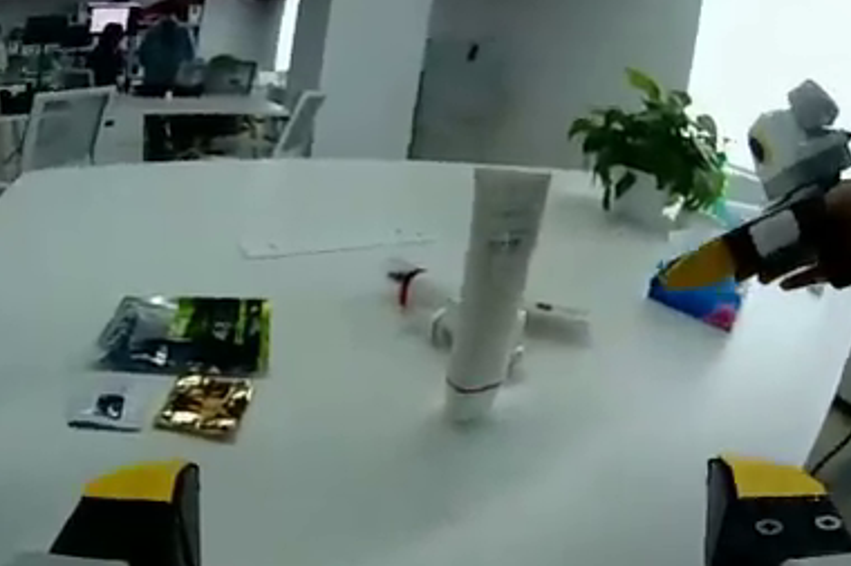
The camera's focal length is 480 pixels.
With focus locked on the potted plant, does the dark green sachet @ (189,332) sit in front of the focus or behind the focus?

in front of the focus

If a sheet slid horizontally across the camera's lens and covered the tall white tube before the small gold packet @ (204,403), which side did it come in from, right or left?

right

Would sliding the potted plant leftward in the image start closing the horizontal gap to the small gold packet @ (204,403)?

yes

Suppose the dark green sachet @ (189,332) gets carried past the tall white tube to its far side. Would it go right or left across the image?

right

Pulled directly away from the camera, would the tall white tube lead the way ahead of the potted plant?

no

If the gripper is at the image centre, which way, left or right, must it move in the image to get away from the potted plant?

left

